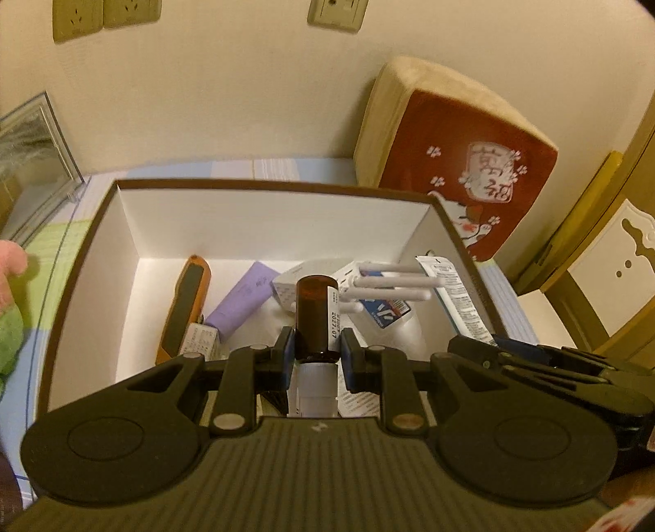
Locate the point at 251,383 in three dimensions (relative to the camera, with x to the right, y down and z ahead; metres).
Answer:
(-0.019, 0.034, 0.078)

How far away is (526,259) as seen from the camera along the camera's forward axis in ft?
4.426

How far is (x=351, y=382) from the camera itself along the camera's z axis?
0.099 meters

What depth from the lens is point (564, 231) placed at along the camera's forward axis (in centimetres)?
115.8

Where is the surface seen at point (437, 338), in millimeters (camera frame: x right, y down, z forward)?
(129, 86, 308)

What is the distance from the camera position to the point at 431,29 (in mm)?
385

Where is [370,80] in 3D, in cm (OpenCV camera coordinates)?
(8.7, -30.3, 44.5)

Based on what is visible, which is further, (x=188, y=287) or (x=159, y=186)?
(x=188, y=287)

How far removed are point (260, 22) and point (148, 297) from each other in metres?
0.392

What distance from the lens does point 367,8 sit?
34.4cm

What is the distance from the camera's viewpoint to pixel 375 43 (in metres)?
0.394

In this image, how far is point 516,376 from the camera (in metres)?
0.114

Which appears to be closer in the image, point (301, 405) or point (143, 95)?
point (301, 405)

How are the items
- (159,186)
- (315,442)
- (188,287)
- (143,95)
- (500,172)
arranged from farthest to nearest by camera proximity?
(143,95) > (500,172) > (188,287) > (159,186) > (315,442)

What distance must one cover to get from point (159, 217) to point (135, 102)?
23.2 cm

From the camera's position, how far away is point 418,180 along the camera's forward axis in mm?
345

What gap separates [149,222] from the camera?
28.5cm

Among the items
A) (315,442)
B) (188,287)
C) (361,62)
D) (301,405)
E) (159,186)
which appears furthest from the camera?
(361,62)

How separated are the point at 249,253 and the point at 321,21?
0.355 m

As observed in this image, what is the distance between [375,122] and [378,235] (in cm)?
15.9

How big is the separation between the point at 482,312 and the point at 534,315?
841 mm

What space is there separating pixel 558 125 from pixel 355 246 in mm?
833

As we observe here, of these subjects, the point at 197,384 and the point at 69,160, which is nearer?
the point at 197,384
